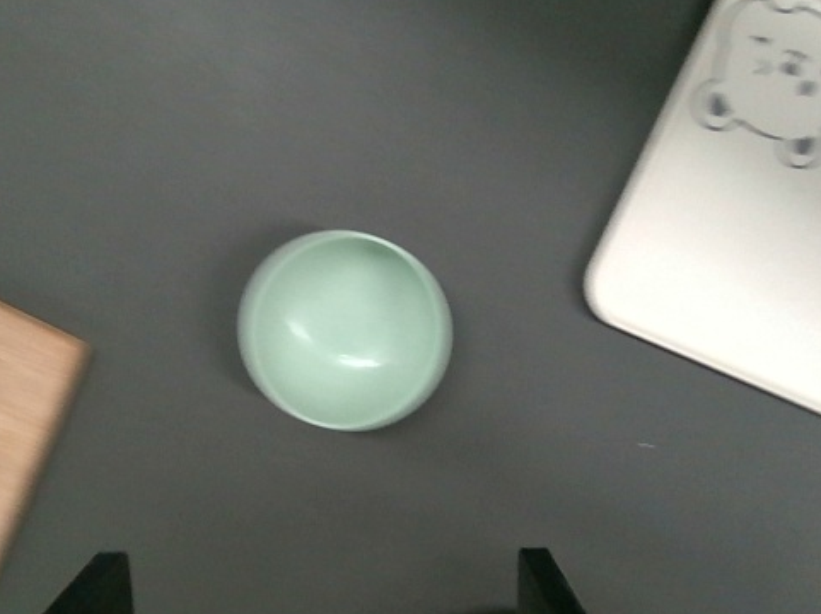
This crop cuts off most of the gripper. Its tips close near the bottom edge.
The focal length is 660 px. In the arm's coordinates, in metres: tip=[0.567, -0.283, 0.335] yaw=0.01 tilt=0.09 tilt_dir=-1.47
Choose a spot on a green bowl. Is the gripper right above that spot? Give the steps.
Green bowl: at (342, 314)
Spot straight below the gripper: (351, 347)
Gap right in the image ≈ -0.007 m
Gap up in the image ≈ 0.024 m
Image right, in the arm's axes = (cos(yaw), sin(yaw)) = (cos(0.01), sin(0.01)) = (1.000, 0.010)
Image up, in the arm's axes = (-sin(yaw), cos(yaw)) = (-0.010, 1.000)
Move = gap right × image right + gap up × image up = -0.007 × (1.000, 0.010) + 0.024 × (-0.010, 1.000) = (-0.007, 0.024) m
Target = tip + move = (0.567, -0.283) + (-0.007, 0.024) = (0.560, -0.259) m
Length of the move = √((-0.007)² + 0.024²) = 0.025 m
Lined up (within 0.02 m)? 0.025 ≥ 0.02, so no
